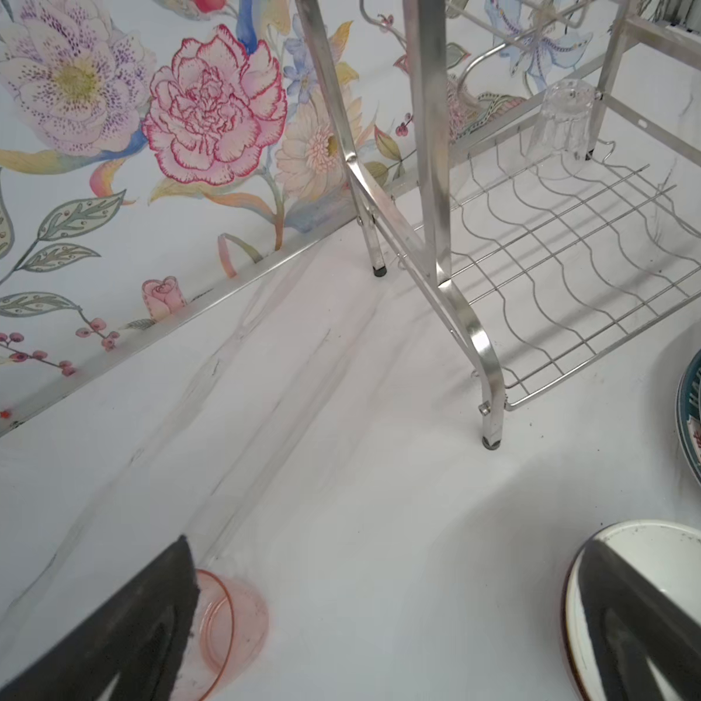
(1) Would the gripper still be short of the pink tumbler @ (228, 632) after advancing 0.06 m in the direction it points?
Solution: yes
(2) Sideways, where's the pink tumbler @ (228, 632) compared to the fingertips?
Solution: left 0.128 m
